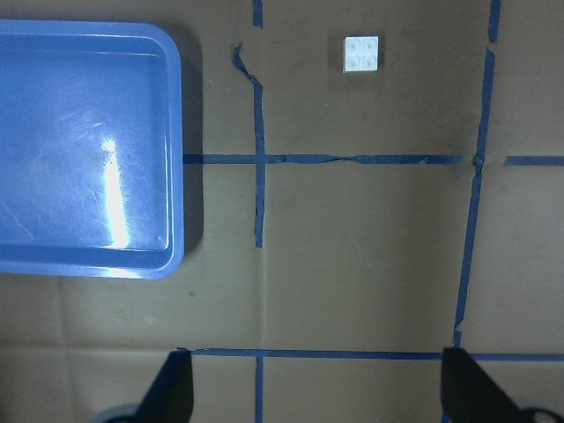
Question: Can you tell how far pixel (411,299) is from the camera? [cm]
Answer: ~48.4 cm.

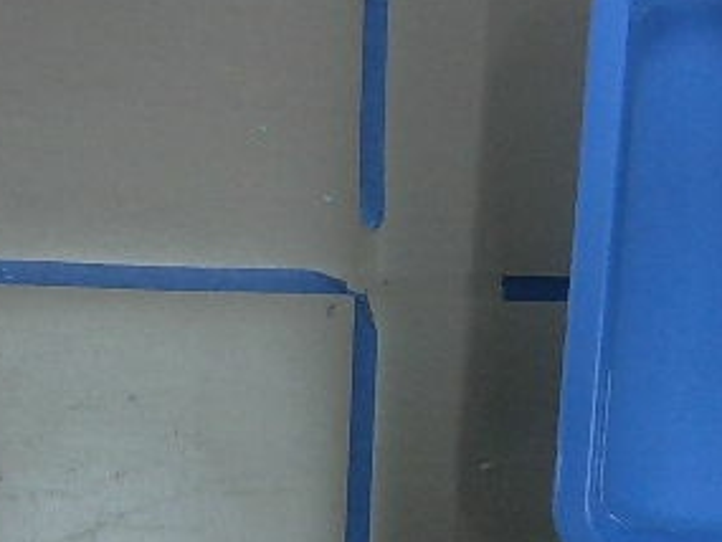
Question: Can you tell how far pixel (191,317) is from the camera? [cm]
Answer: ~48.7 cm.

